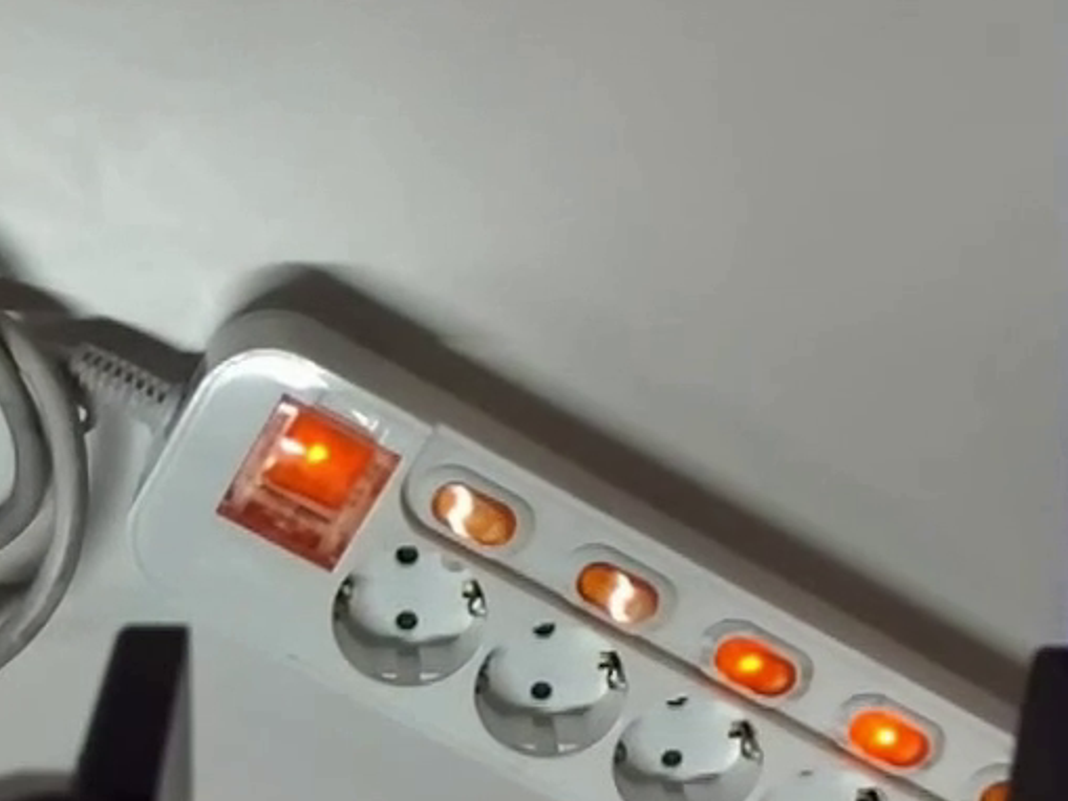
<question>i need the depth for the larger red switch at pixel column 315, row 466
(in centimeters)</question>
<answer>38</answer>
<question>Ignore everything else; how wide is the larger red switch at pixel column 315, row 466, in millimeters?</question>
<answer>32</answer>
